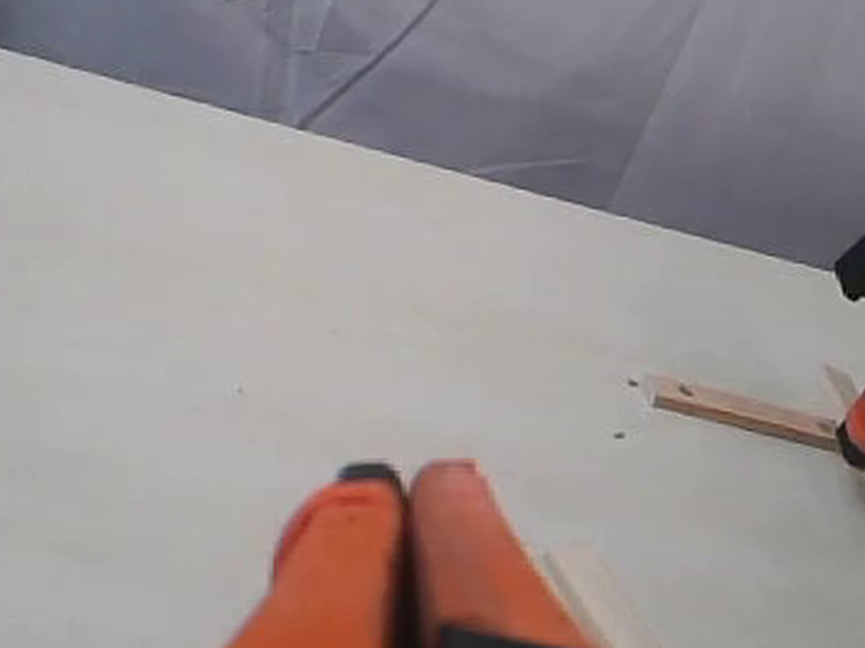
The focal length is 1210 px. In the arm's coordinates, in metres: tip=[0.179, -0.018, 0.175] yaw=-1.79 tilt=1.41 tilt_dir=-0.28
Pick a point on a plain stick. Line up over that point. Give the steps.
Plain stick: at (624, 636)
Where the gripper would land: below the image
Offset right in the image ~ 0.156 m
Offset up in the image ~ 0.204 m
Image right, in the arm's axes = (cos(yaw), sin(yaw)) = (cos(-1.79), sin(-1.79)) = (-0.217, -0.976)
Image up, in the arm's axes = (-sin(yaw), cos(yaw)) = (0.976, -0.217)
Move = offset right * image right + offset up * image up = 0.156 * (-0.217, -0.976) + 0.204 * (0.976, -0.217) = (0.165, -0.197) m
Goal = tip + move = (0.179, -0.018) + (0.165, -0.197) = (0.344, -0.215) m
Distance to move = sqrt(0.165**2 + (-0.197)**2) = 0.257 m
Lined up to begin with (within 0.02 m)? 0.257 >= 0.02, so no
